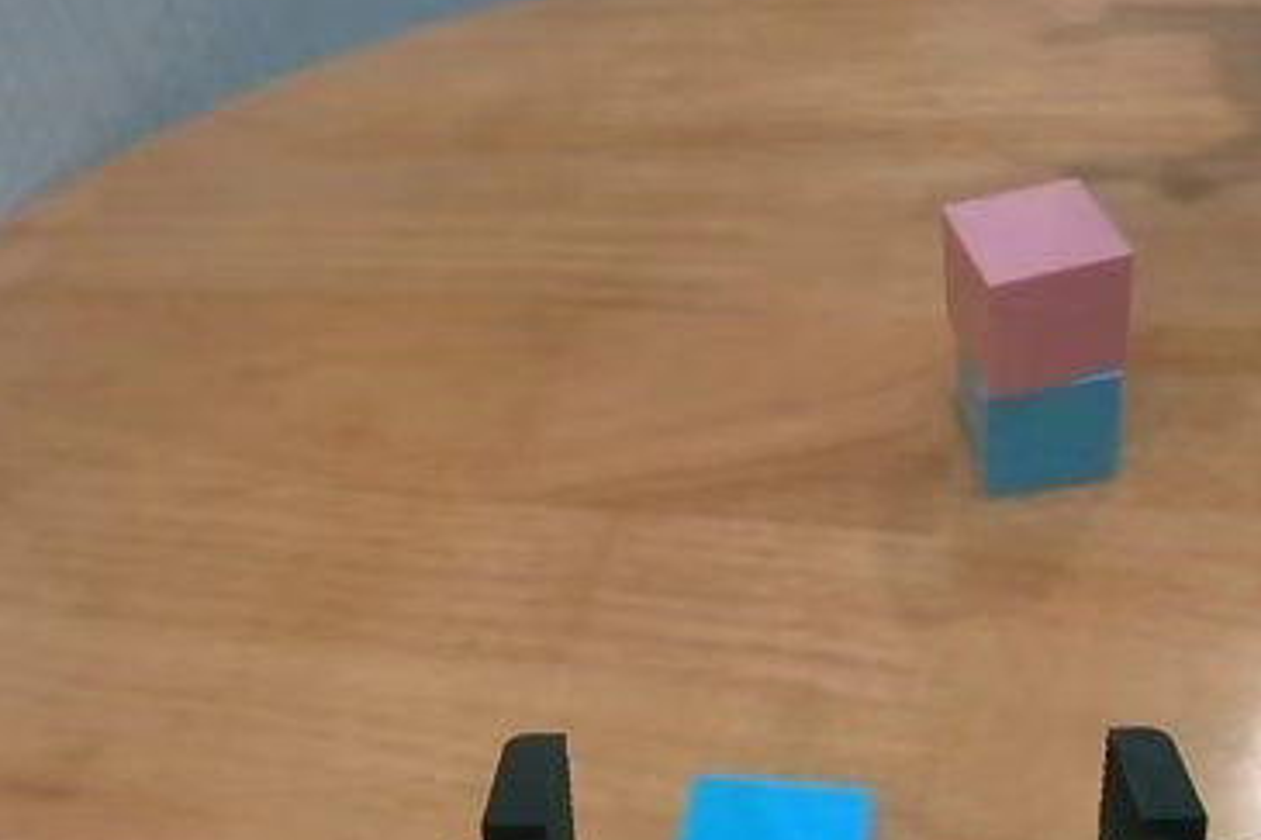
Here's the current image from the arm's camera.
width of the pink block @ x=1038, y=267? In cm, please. 3.9 cm.
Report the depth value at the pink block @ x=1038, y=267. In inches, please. 10.4 in.
